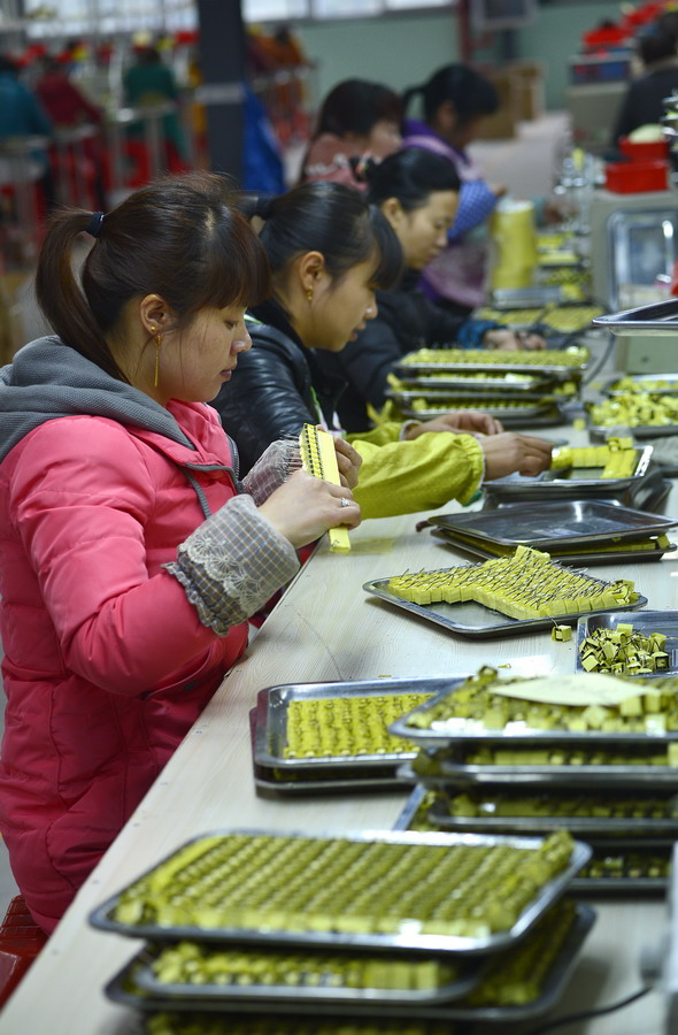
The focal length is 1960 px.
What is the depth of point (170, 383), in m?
2.253
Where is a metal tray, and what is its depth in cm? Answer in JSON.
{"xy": [359, 937], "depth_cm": 156.6}
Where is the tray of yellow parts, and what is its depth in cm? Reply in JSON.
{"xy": [348, 889], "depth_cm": 163.1}
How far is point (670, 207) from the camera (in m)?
4.481
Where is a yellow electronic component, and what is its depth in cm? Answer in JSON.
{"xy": [325, 470], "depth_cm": 234.4}
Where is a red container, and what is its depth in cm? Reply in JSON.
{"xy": [637, 176], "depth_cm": 453.8}
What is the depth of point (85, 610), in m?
1.987
